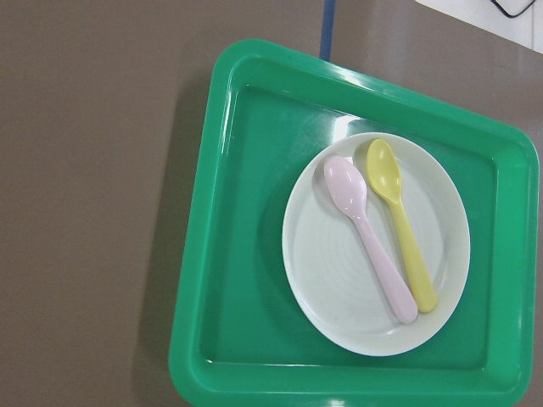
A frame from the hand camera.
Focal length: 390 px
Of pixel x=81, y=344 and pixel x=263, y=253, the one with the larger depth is pixel x=263, y=253.
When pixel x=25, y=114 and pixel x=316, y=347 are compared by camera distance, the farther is pixel x=316, y=347.
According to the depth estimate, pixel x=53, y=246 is twenty-six centimetres from the camera.
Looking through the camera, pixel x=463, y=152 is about thirty-nine centimetres away.
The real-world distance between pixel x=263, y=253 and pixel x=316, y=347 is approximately nine centimetres.
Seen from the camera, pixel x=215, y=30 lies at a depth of thirty-one centimetres.
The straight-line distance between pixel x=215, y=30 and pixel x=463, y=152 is twenty-six centimetres.
